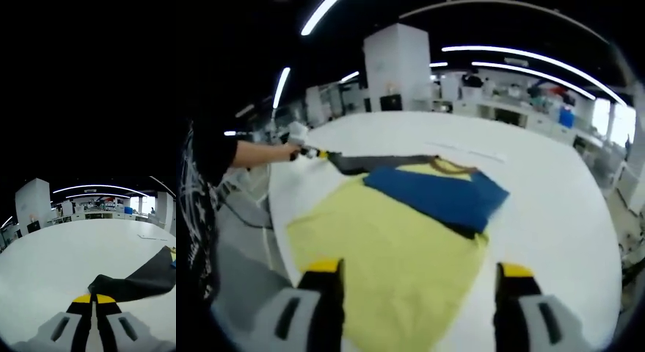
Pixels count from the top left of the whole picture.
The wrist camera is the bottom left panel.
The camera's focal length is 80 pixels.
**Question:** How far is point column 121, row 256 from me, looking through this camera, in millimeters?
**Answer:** Close to 221 mm.

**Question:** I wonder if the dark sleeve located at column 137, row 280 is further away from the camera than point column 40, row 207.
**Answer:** no

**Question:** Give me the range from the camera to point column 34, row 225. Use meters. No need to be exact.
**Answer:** 1.56 m from the camera.

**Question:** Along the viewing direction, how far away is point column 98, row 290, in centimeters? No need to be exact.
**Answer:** Approximately 13 cm.

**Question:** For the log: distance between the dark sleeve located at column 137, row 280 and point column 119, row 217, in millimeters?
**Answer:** Just about 2360 mm.

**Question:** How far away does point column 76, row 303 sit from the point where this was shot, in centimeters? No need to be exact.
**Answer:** The camera is 8 cm from point column 76, row 303.

